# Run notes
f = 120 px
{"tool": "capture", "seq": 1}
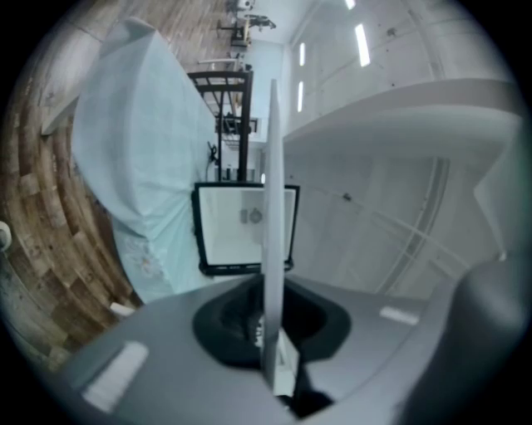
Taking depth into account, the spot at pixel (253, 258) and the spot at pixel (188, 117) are 2.2 feet apart.
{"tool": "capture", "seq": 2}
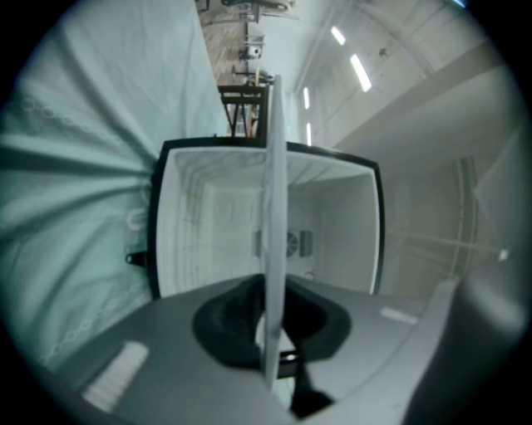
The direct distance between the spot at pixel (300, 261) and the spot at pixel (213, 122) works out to 2.1 feet.
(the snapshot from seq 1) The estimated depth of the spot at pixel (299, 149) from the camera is 10.2 feet.
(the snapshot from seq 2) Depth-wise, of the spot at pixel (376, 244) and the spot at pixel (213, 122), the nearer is the spot at pixel (376, 244).
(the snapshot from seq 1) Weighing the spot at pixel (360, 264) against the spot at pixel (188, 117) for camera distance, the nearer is the spot at pixel (188, 117).
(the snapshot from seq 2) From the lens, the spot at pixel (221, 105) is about 1.6 feet away.
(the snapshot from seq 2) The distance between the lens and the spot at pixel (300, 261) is 1.2 feet.
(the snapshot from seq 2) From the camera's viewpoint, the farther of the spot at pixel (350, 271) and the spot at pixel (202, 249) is the spot at pixel (202, 249).
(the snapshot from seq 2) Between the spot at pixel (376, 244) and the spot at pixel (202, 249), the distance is 1.3 feet.
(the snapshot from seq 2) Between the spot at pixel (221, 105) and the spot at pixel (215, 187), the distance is 1.6 feet.
